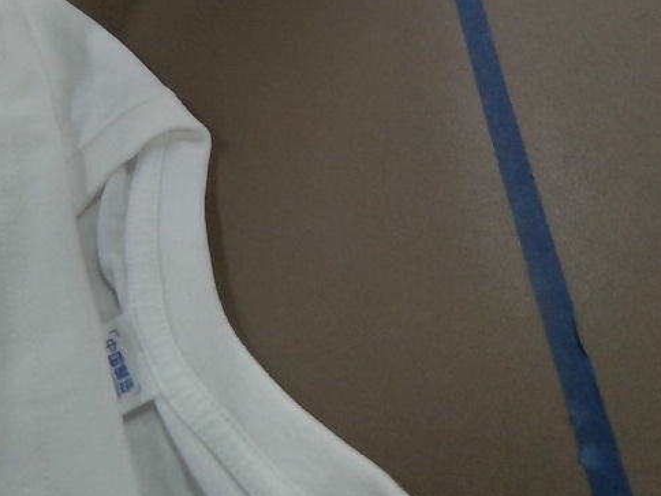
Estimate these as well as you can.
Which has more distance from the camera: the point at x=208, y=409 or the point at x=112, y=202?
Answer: The point at x=112, y=202, by depth.
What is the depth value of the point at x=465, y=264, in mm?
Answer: Somewhere near 203 mm.
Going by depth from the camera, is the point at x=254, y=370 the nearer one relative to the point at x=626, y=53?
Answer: yes
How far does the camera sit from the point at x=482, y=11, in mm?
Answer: I'd say 251 mm.
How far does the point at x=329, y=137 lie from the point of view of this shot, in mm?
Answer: 230 mm.
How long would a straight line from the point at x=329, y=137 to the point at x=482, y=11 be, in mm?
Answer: Straight line: 83 mm.
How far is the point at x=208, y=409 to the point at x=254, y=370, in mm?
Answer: Roughly 18 mm.
